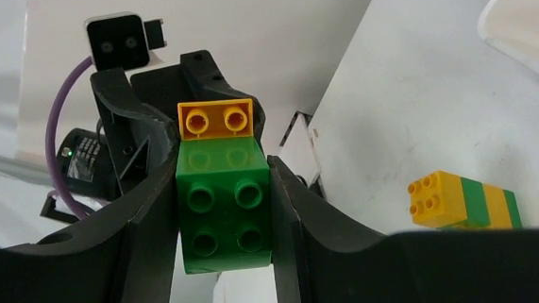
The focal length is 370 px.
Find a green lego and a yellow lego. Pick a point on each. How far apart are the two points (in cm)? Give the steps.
Green lego: pixel (223, 175), depth ≈ 12.4 cm
Yellow lego: pixel (221, 118), depth ≈ 15.3 cm
Offset in the image plane ≈ 1.9 cm
Depth offset = 15.3 - 12.4 = 2.9 cm
Distance = √(offset in the image plane² + depth offset²) = √(1.9² + 2.9²) = 3.5 cm
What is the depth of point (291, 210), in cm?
9.0
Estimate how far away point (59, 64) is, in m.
0.70
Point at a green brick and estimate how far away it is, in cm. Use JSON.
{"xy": [511, 199], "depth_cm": 26.7}
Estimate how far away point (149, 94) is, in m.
0.26
